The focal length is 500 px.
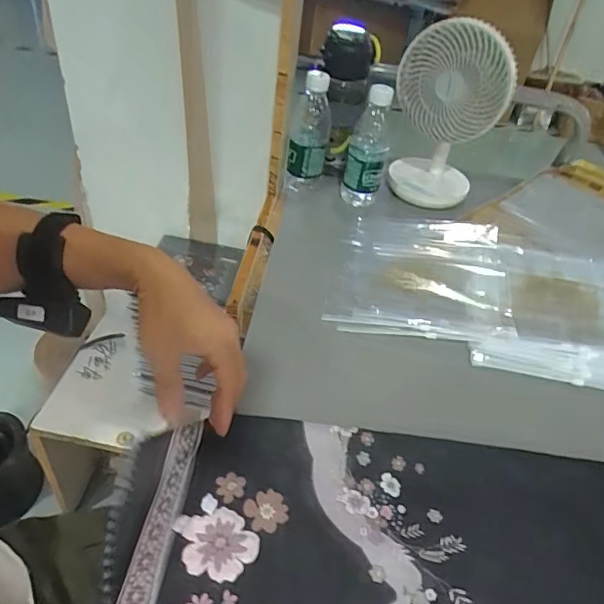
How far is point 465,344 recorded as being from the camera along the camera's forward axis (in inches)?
22.44

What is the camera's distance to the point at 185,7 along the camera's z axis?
0.649m

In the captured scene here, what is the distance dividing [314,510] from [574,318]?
40.7 cm

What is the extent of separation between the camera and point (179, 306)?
1.371ft

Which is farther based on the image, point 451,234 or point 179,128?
point 179,128

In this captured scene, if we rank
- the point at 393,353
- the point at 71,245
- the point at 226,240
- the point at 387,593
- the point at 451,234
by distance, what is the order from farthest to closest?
the point at 226,240
the point at 451,234
the point at 393,353
the point at 71,245
the point at 387,593

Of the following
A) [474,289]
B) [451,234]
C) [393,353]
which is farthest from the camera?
[451,234]

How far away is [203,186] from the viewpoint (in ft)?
2.815

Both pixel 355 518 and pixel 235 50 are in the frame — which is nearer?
pixel 355 518

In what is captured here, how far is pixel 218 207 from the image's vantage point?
872 mm

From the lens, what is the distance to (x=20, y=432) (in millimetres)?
1020

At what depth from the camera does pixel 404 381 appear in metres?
0.544

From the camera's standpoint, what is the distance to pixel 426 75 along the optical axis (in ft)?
2.239

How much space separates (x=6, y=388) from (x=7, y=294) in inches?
34.37

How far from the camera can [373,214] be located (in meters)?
0.737

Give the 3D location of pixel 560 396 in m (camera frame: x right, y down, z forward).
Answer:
(0.277, 0.101, 0.533)

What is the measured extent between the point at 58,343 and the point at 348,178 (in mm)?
874

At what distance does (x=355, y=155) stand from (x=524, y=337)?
14.07 inches

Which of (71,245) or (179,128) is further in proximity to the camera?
(179,128)

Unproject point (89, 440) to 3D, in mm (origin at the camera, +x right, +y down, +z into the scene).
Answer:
(-358, 234, 839)

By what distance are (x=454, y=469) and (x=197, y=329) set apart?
26.7 cm

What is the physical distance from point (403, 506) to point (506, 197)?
1.924ft

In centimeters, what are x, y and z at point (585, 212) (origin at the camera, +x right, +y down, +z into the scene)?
(44.9, -14.2, 78.9)
